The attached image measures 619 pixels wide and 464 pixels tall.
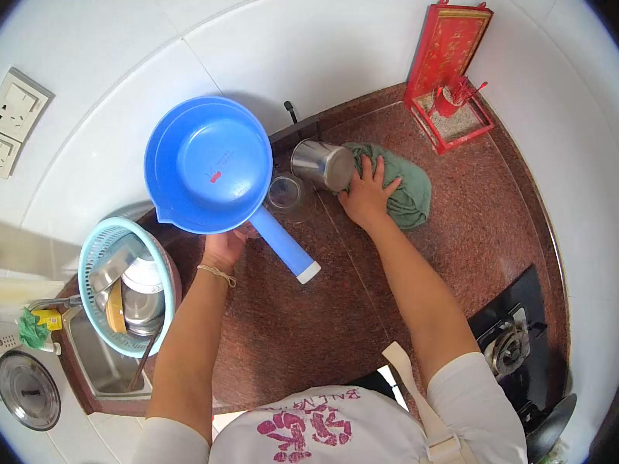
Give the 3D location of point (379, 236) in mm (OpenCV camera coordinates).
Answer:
(119, 7, 398)

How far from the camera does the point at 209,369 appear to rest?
29.0 cm

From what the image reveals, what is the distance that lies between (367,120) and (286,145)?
0.210m

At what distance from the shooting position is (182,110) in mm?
241

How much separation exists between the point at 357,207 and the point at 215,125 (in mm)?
287

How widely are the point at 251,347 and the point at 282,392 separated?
0.134 meters

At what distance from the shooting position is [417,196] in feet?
1.551

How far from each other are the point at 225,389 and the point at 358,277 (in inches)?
16.82

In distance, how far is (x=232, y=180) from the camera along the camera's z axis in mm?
354

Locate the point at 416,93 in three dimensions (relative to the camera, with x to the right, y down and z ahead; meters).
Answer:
(0.268, -0.343, 0.474)

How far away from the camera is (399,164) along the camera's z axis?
46.9cm

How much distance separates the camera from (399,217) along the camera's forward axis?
0.480 m

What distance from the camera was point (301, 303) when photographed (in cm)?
48.4

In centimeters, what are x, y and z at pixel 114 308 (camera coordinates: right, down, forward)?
(-37.5, 14.9, 32.8)

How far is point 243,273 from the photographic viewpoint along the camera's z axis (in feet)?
1.647

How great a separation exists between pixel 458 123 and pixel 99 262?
948 mm

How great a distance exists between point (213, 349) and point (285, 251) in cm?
20.1

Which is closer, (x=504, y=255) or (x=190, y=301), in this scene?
(x=190, y=301)

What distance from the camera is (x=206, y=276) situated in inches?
14.21
